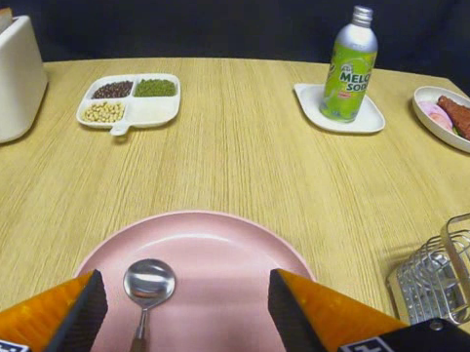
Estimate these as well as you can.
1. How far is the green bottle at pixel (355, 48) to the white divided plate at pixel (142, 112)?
They're about 30.8 cm apart.
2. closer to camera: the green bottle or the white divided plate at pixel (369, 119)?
The green bottle is closer.
